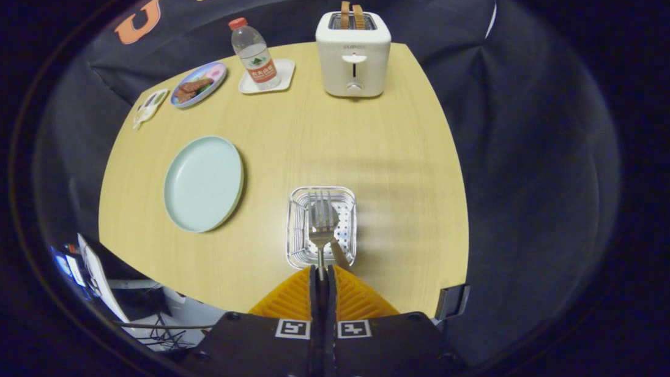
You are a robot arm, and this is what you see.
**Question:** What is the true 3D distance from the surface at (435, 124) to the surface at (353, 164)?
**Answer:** 8.2 in

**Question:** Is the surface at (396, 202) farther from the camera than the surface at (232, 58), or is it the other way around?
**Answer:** The surface at (232, 58)

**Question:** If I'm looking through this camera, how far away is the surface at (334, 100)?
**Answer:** 14.8 in

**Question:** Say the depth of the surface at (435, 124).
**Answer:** 13.8 in

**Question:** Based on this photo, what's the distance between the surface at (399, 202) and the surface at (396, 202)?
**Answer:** 0.2 in

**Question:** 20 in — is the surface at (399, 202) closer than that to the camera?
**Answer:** Yes

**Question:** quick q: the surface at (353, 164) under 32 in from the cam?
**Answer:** Yes

